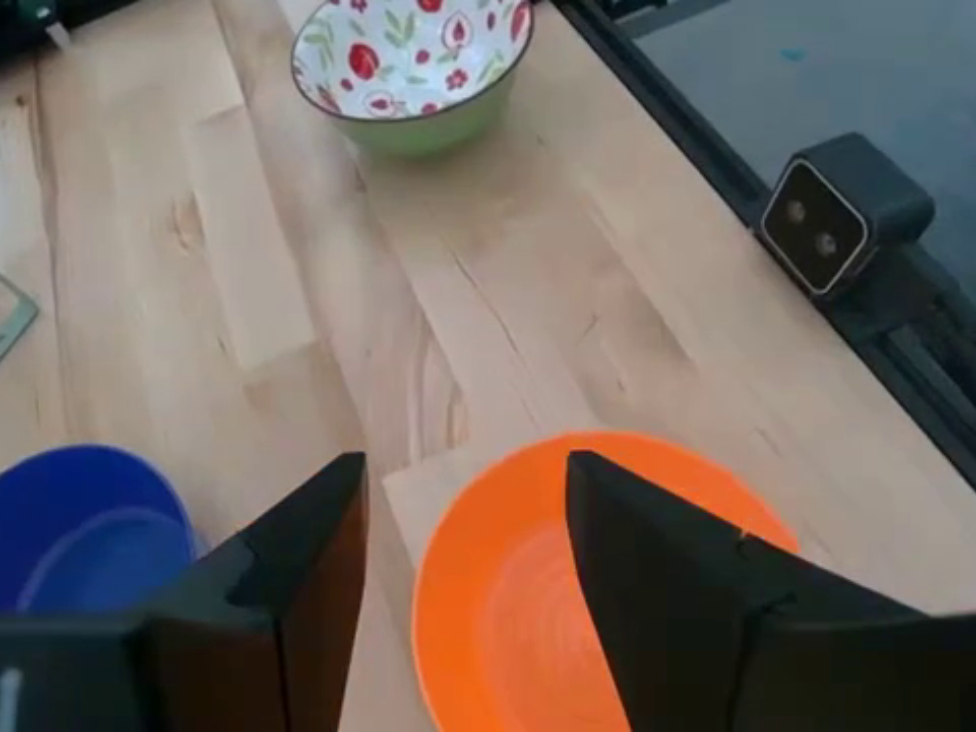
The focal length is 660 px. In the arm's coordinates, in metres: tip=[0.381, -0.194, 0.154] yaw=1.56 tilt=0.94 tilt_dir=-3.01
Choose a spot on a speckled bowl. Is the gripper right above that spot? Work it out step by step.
Speckled bowl: pixel (411, 57)
Where the gripper would land: (526, 651)
Error right in the picture ~ -0.032 m
Error up in the picture ~ 0.306 m
Picture right, in the arm's axes = (cos(yaw), sin(yaw)) = (cos(1.56), sin(1.56)) = (0.011, 1.000)
Picture up, in the arm's axes = (-sin(yaw), cos(yaw)) = (-1.000, 0.011)
Move = error right * picture right + error up * picture up = -0.032 * (0.011, 1.000) + 0.306 * (-1.000, 0.011) = (-0.306, -0.029) m
New position = tip + move = (0.381, -0.194) + (-0.306, -0.029) = (0.075, -0.223) m
Length of the move = sqrt((-0.306)**2 + (-0.029)**2) = 0.307 m
Lined up (within 0.02 m)? 0.307 >= 0.02, so no
